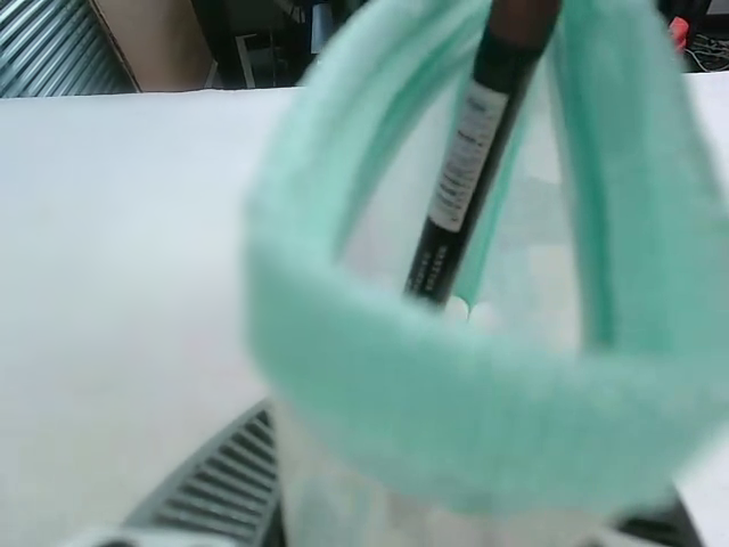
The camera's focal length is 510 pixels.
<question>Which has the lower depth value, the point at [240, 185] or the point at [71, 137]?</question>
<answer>The point at [240, 185]</answer>
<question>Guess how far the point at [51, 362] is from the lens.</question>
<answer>295 millimetres</answer>
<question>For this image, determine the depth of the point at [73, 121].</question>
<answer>466 millimetres</answer>
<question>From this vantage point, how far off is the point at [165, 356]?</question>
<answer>290 millimetres</answer>
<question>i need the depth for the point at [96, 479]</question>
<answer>247 millimetres</answer>
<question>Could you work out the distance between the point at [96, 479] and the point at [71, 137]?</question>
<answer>323 millimetres</answer>
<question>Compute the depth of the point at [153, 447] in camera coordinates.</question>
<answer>255 millimetres</answer>
